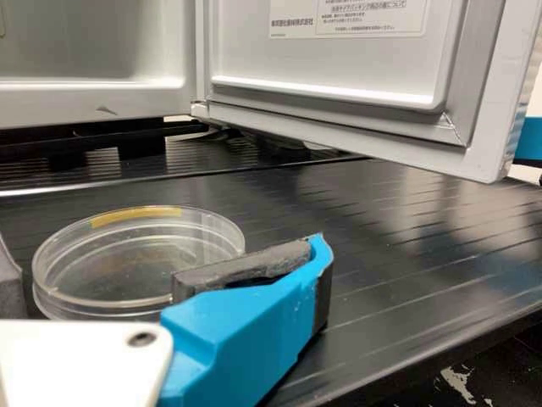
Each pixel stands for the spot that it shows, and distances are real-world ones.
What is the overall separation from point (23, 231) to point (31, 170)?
0.14m

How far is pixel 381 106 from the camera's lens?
0.28 metres

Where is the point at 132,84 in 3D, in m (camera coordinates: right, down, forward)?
(-0.146, -0.125, 0.412)

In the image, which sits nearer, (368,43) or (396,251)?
(396,251)

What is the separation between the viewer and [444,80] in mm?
245

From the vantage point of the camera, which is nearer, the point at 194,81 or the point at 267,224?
the point at 267,224

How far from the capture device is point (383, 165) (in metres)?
0.42

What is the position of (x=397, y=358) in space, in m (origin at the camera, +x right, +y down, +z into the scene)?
(0.051, 0.061, 0.150)

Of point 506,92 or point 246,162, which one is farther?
point 246,162

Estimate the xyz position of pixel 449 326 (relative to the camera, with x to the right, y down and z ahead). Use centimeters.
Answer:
(8.0, 5.5, 16.8)

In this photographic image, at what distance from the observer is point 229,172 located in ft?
1.27

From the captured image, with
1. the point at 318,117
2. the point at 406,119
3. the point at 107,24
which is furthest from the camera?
the point at 107,24

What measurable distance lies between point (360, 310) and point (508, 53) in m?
0.17

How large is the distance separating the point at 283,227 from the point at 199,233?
0.215 feet

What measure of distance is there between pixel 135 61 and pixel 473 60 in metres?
0.43

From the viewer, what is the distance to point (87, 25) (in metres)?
0.57

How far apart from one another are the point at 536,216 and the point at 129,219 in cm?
29.6

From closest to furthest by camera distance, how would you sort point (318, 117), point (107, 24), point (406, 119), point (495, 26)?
point (495, 26), point (406, 119), point (318, 117), point (107, 24)

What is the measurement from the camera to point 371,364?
0.15 m

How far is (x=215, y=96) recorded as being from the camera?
0.45 m

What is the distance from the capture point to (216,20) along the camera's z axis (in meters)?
0.43

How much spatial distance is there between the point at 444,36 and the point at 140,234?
222mm

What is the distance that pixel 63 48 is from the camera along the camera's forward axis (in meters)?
0.60
